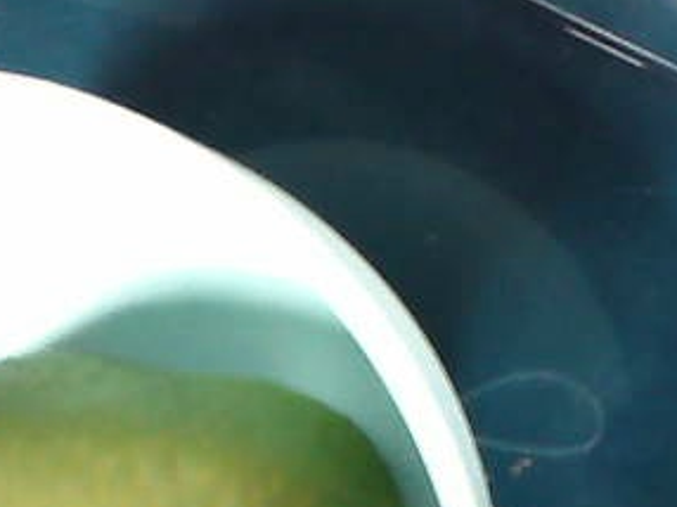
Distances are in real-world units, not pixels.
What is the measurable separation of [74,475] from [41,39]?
80 millimetres

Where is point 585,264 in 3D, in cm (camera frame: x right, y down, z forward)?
(3.5, 0.1, 15.0)

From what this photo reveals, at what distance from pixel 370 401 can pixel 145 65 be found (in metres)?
0.068

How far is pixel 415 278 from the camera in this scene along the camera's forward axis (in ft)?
0.523

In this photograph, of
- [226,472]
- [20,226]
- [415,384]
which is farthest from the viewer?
[20,226]

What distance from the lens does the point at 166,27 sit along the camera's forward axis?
17.2 cm

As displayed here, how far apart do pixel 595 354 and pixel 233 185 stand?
0.067 meters

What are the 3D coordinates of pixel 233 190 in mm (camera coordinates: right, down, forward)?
(-10, -6, 107)

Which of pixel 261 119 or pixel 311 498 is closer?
pixel 311 498

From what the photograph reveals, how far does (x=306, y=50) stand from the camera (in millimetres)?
164

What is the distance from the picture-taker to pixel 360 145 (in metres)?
0.161

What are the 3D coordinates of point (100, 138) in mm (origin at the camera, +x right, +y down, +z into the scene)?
(-26, -13, 123)

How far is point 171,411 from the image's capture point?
13.3 centimetres

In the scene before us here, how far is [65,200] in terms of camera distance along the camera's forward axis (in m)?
0.145

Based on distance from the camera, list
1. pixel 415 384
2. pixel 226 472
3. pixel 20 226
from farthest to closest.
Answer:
pixel 20 226
pixel 226 472
pixel 415 384

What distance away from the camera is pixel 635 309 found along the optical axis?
5.83 inches

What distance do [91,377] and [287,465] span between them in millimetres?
28

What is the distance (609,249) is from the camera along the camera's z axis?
14.9 centimetres

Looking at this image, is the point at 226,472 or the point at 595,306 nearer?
the point at 226,472

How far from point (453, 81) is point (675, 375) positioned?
0.053 m

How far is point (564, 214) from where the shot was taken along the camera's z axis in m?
0.151

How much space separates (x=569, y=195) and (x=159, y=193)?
0.185ft
